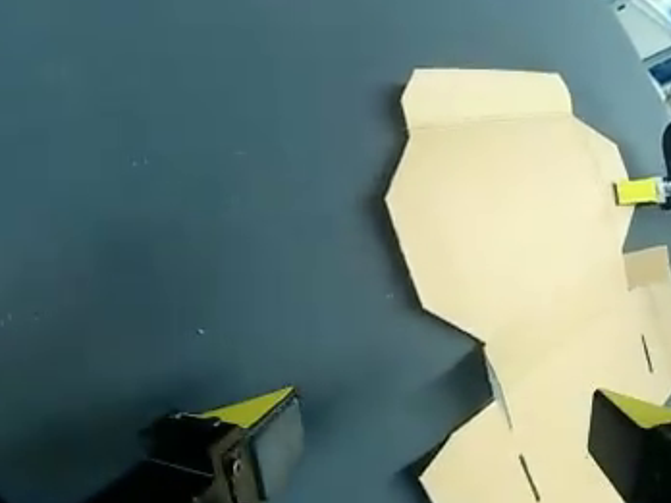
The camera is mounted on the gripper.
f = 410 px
1. Figure out whether the spot at column 253, row 467 or the spot at column 384, row 24 is nearer the camera. Answer in a sentence.
Pretty sure it's the spot at column 253, row 467.
2. From where the camera sits, does the spot at column 120, row 326 lie nearer than the spot at column 452, row 261? Yes or no?
yes
3. Under 200 millimeters from the camera, the spot at column 521, row 199? Yes or no?
no
4. How far away does the spot at column 382, row 340 sit from the point where this was shot in millimetres? Tell me briefly.
Roughly 212 millimeters.
5. What's the distance from my viewpoint to the spot at column 569, row 176 in millimetres? Tell me briefly.
Close to 314 millimeters.
6. Work out how far the spot at column 253, row 467 is from the spot at column 452, row 261. In millimetres, please. Tell me briefly.
~183 millimeters
7. Tell me how far it is between the spot at column 382, row 340 and the spot at column 384, row 24. In millimetres, please. Tell me briefly.
Around 225 millimeters.
8. The spot at column 569, row 176 is how far from the spot at column 120, row 326 in millimetres? Tell me briefly.
Looks like 355 millimeters.
